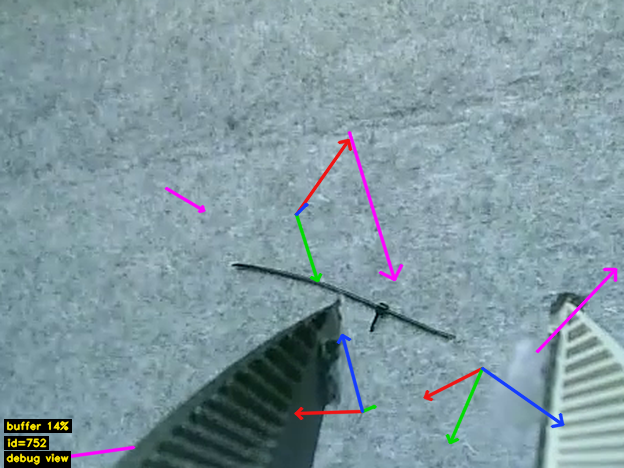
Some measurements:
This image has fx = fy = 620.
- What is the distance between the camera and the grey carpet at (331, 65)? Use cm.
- 27.0cm
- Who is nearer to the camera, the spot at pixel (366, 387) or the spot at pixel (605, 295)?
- The spot at pixel (605, 295)
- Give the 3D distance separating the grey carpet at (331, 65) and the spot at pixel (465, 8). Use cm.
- 6.1cm
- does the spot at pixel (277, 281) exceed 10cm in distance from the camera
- Yes
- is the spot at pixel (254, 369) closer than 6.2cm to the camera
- No
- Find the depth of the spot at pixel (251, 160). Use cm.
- 29.1cm
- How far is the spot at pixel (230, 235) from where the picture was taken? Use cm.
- 30.0cm
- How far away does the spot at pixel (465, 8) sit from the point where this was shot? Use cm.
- 24.6cm
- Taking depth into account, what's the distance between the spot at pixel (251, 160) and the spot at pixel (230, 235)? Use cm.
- 3.8cm
